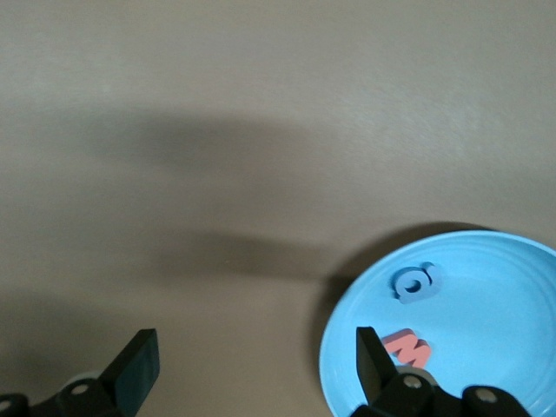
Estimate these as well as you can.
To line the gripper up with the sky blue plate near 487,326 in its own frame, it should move 16.4 cm to the right and 3.5 cm down.
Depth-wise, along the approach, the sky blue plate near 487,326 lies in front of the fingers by 7.6 cm.
